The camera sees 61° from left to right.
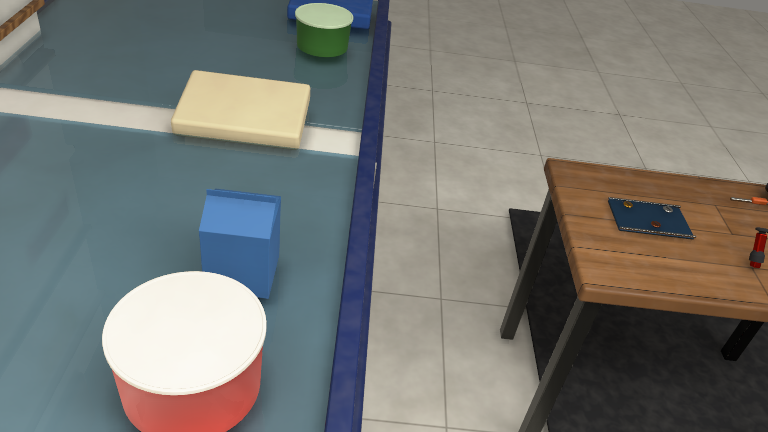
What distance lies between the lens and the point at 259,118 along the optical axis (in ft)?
6.053

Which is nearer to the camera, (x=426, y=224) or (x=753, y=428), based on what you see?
(x=753, y=428)

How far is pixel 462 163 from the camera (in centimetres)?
347.0

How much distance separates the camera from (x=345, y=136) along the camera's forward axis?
195.2 cm

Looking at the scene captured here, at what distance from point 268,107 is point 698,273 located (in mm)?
1268

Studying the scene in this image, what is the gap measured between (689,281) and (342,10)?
4.805 feet

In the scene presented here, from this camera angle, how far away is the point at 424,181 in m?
3.299

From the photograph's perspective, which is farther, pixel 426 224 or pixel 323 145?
pixel 426 224

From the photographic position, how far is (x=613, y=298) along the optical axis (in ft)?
5.403

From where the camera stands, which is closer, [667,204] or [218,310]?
[218,310]

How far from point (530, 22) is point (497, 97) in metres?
1.400

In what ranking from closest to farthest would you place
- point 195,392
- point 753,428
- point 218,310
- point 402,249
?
point 195,392, point 218,310, point 753,428, point 402,249

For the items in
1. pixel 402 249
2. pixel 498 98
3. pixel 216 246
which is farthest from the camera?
pixel 498 98

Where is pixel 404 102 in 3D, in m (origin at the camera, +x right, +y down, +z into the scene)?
(0.123, -0.682, 3.912)

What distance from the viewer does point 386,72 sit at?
8.538ft

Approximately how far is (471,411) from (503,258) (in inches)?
33.27

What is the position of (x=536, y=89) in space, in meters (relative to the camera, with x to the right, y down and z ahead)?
(0.998, -0.828, 4.261)

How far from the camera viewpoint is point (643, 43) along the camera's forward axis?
511.5 centimetres

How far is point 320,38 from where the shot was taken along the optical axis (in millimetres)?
2251

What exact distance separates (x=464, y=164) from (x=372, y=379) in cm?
150.8

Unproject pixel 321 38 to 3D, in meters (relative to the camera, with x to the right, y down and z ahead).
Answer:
(-0.216, -0.614, 2.251)

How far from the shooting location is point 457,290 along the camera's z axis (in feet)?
8.911

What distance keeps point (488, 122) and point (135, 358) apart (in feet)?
10.128
